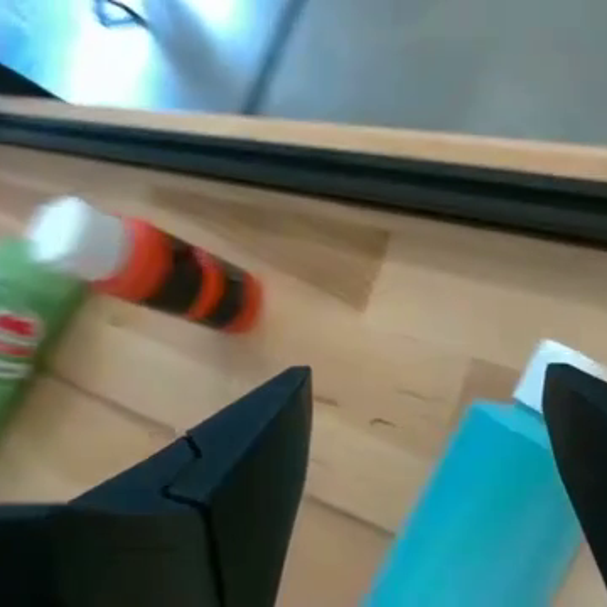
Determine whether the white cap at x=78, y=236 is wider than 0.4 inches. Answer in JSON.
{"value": true}
